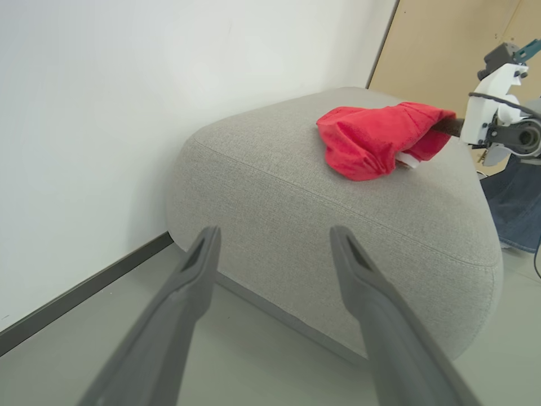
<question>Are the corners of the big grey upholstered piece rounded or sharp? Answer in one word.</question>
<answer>Rounded</answer>
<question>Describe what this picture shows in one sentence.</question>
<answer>A robot gripper's two grey fingers are in front of a grey upholstered seat against a white wall, with a red cloth on top and another robotic arm at the right.</answer>
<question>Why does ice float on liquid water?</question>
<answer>Ice floats because it is less dense than liquid water.</answer>
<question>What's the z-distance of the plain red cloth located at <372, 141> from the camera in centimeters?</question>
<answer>36.7 cm</answer>
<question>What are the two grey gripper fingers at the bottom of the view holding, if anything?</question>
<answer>Nothing; they are open and empty.</answer>
